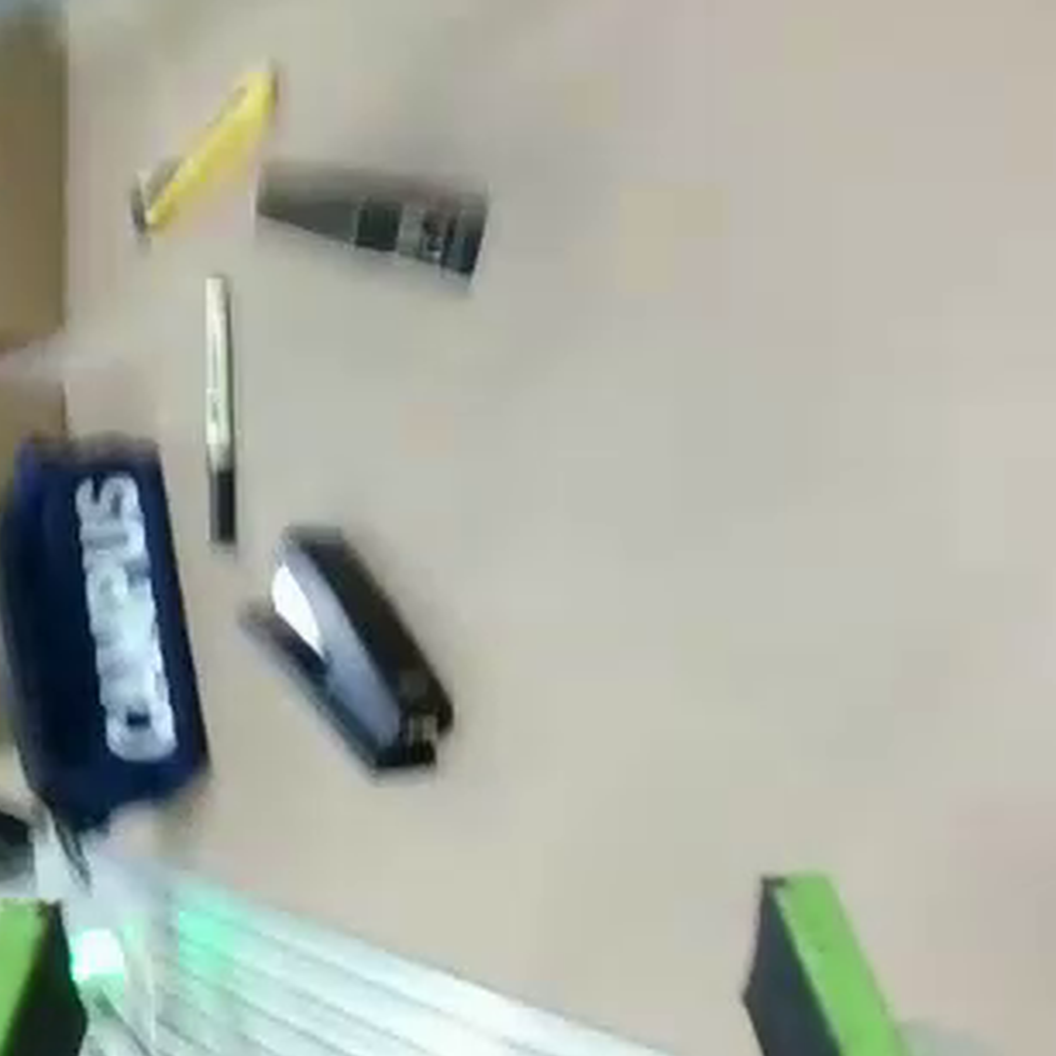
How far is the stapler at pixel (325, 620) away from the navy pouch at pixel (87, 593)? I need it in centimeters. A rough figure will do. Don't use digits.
nineteen centimetres

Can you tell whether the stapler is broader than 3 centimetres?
yep

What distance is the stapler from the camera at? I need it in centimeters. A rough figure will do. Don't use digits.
fifty-two centimetres

